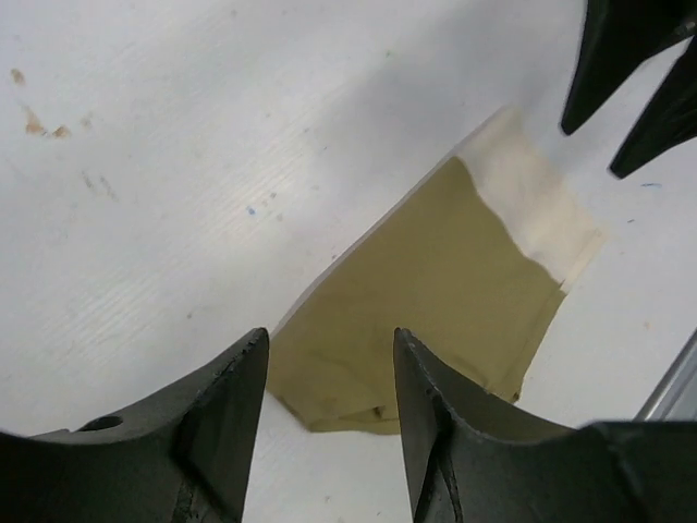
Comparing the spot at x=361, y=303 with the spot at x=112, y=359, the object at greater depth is the spot at x=361, y=303.
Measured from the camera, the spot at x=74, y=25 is 253 mm away.
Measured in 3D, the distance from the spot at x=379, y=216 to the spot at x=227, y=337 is 134 mm.
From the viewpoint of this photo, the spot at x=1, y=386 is 232 mm away.
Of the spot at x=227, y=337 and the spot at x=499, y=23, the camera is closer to the spot at x=227, y=337.
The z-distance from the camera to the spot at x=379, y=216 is 308 mm.
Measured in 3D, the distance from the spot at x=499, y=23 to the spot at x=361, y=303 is 262 mm.
